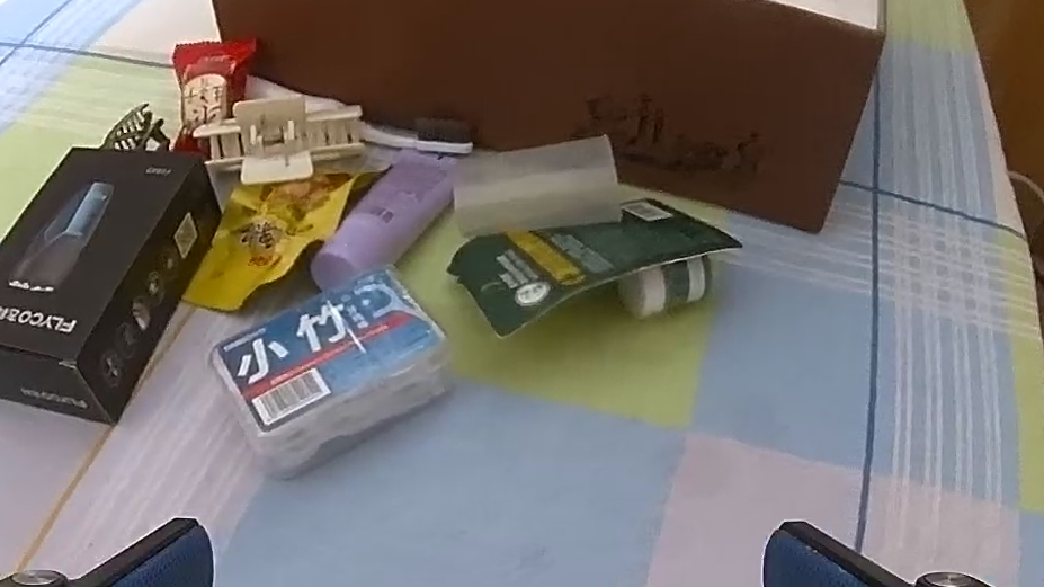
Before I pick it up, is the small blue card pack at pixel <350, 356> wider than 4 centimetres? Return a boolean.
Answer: True
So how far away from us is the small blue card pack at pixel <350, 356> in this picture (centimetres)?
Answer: Approximately 31.0 centimetres
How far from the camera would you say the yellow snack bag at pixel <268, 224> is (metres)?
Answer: Approximately 0.372 metres
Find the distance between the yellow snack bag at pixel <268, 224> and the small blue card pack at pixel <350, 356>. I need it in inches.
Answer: Approximately 3.8 inches
